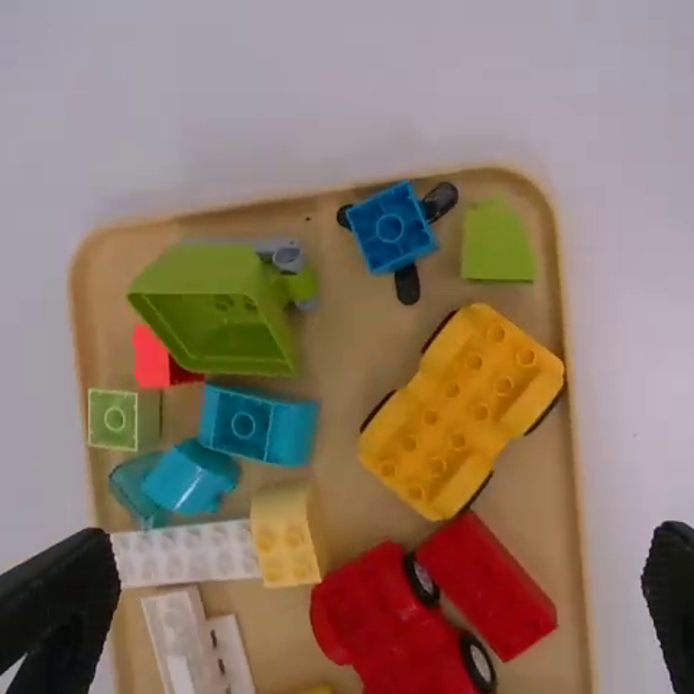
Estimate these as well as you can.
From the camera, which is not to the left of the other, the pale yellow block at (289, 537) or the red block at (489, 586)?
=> the red block
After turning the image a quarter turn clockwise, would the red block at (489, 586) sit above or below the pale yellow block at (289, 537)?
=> below
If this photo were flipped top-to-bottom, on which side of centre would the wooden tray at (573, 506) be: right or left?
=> right
